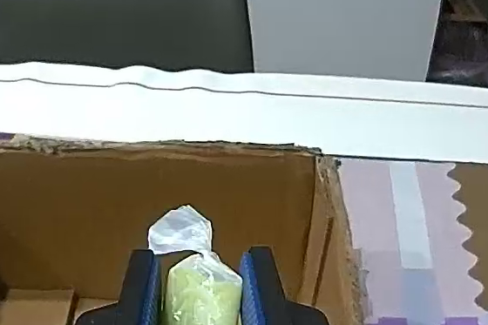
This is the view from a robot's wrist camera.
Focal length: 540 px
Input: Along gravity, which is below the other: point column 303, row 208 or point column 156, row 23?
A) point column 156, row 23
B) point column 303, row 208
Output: A
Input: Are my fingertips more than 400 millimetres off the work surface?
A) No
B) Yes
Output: A
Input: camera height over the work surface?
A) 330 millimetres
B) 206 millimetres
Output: A
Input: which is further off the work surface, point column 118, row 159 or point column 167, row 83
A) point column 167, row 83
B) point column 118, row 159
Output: B
